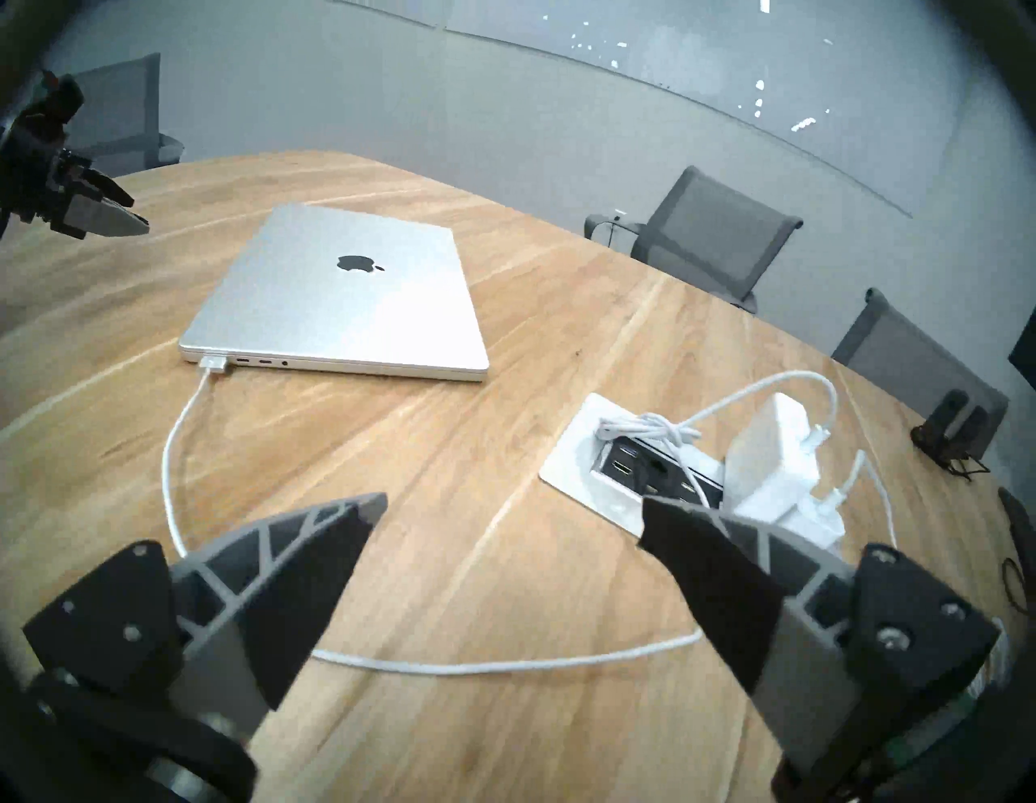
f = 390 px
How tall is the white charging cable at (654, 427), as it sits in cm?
5.5 centimeters.

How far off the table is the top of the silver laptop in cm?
1.9 centimeters.

